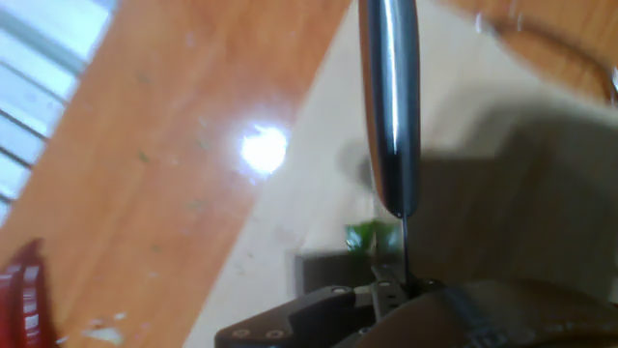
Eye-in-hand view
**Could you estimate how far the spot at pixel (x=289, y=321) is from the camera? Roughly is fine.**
Around 12 centimeters.

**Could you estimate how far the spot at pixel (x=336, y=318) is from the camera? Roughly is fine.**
Around 13 centimeters.

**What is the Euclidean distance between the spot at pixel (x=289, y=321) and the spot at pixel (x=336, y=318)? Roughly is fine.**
Just about 2 centimeters.

